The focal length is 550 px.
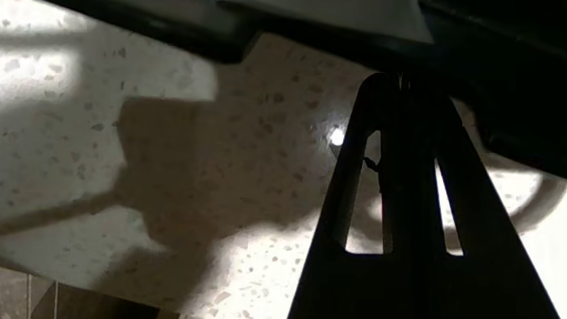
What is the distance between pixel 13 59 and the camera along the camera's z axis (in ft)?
0.541

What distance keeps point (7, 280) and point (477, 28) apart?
0.676 m

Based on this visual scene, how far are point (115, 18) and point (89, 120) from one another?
0.090 m

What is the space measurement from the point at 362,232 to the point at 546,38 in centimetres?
8.5

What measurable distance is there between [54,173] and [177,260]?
51mm

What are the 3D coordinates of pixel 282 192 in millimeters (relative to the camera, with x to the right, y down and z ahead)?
(0, 10, 177)

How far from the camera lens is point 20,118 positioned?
0.177m

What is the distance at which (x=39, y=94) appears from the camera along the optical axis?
170 millimetres

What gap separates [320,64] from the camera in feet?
0.484

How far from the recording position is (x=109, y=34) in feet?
0.508

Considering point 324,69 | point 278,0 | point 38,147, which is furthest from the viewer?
point 38,147

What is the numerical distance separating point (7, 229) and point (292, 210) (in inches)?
4.04

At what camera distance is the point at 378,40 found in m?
0.100

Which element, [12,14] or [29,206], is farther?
[29,206]

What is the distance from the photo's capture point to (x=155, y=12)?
9.0 centimetres

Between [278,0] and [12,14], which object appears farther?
[12,14]

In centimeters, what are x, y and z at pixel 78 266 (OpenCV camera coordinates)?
(-7.3, 3.8, 21.4)

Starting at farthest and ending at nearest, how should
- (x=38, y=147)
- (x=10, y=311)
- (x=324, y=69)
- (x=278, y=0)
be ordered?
(x=10, y=311) > (x=38, y=147) > (x=324, y=69) > (x=278, y=0)

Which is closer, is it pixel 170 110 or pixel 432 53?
pixel 432 53

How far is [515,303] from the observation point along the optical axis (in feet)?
0.245

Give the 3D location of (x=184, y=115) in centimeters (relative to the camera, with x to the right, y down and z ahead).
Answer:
(-2.8, -1.3, 16.6)

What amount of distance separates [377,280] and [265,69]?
3.32 inches

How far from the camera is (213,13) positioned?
0.305 ft
